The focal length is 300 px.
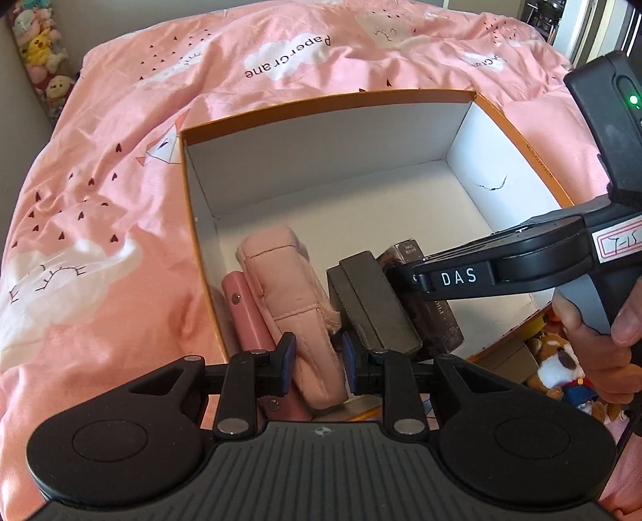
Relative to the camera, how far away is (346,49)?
1.422 feet

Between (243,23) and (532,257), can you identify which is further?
(243,23)

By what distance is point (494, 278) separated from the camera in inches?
3.87

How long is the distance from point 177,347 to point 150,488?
0.675ft

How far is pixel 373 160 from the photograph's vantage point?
304 mm

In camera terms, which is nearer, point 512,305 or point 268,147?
point 268,147

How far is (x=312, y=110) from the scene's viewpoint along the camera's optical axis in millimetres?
215

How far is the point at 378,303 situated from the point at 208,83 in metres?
0.48

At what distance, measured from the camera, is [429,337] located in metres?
0.18

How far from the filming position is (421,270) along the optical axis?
0.14m

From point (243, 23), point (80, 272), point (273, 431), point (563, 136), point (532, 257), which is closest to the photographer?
point (273, 431)

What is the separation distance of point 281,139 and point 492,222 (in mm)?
247

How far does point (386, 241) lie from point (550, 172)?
0.588 feet

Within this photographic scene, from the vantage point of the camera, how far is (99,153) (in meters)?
0.34

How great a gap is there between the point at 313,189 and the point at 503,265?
0.786ft

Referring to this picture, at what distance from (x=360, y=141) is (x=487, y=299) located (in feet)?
0.67

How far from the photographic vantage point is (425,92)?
0.23 metres

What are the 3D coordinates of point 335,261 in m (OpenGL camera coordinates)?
(0.012, 0.006, -0.275)

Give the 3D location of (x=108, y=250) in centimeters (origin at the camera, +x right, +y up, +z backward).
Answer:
(-22.7, 1.8, -25.9)

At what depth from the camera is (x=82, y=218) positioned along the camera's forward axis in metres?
0.27

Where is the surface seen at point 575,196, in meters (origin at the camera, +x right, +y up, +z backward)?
(0.343, 0.097, -0.289)

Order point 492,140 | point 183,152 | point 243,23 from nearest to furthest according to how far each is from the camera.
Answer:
point 183,152
point 492,140
point 243,23
